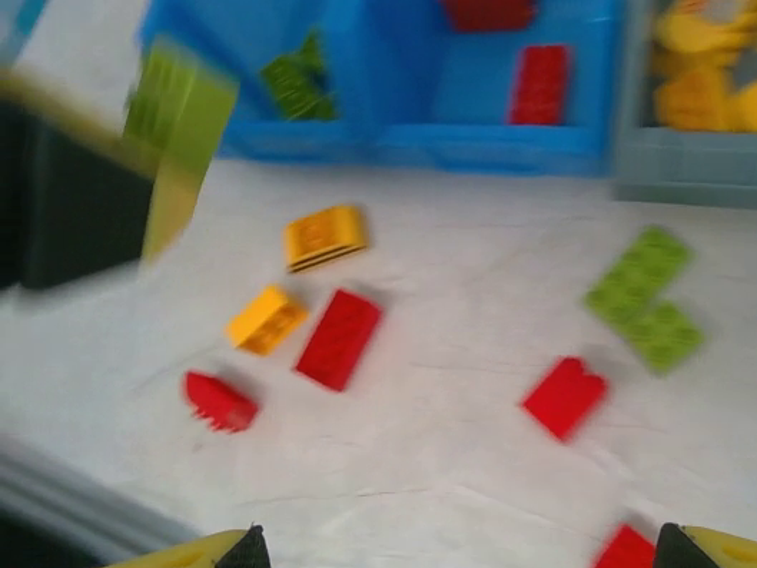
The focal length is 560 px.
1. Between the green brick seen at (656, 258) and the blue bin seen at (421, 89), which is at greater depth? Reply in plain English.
Between the green brick seen at (656, 258) and the blue bin seen at (421, 89), the greater distance from the camera belongs to the blue bin.
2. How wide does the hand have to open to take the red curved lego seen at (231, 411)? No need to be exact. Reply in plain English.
A grasp on the red curved lego seen at (231, 411) requires a jaw opening of about 26 millimetres.
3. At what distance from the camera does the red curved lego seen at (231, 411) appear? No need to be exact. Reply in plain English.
The photo places the red curved lego seen at (231, 411) at a depth of 374 millimetres.
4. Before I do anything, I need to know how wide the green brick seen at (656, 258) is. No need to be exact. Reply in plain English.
Width-wise, the green brick seen at (656, 258) comes in at 30 millimetres.
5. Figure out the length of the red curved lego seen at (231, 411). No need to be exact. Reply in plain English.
Measured along its longest side, the red curved lego seen at (231, 411) is about 51 millimetres.
